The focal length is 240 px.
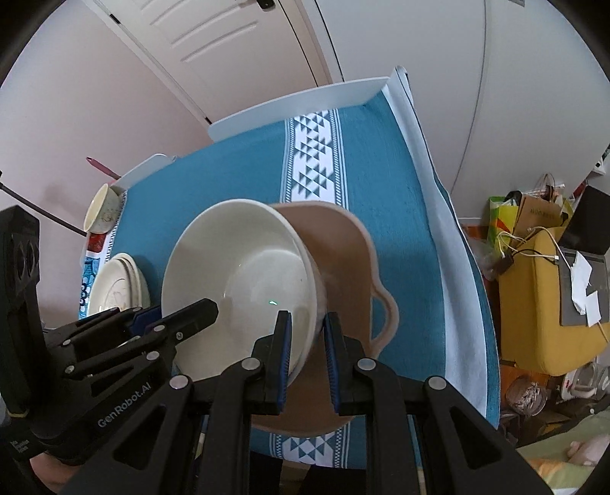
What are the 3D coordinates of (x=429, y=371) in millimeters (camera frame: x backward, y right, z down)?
(-140, 92, 82)

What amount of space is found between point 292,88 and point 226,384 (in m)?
1.41

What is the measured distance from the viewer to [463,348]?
12.5 cm

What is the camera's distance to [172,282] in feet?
0.47

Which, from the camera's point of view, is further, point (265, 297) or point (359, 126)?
point (359, 126)

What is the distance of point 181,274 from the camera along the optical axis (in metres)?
0.14

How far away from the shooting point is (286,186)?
0.791 feet

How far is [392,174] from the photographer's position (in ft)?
0.66

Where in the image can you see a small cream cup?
(102, 207)

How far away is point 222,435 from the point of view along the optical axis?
4.3 centimetres

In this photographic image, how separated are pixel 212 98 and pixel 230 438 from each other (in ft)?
5.12

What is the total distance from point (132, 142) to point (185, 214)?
0.99 m

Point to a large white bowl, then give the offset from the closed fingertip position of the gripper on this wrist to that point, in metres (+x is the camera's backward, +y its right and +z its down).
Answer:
(244, 266), offset (-0.029, -0.043, -0.032)

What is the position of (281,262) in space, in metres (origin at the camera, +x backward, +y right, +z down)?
(-0.149, -0.014, 0.001)

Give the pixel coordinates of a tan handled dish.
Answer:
[343, 243]

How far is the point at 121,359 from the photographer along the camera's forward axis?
83 millimetres

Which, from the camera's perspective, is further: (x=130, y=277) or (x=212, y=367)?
(x=130, y=277)

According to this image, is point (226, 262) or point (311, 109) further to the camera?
point (311, 109)

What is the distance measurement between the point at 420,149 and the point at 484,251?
2.426 ft

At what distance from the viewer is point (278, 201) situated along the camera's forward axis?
0.24 meters

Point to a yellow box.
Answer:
(545, 304)
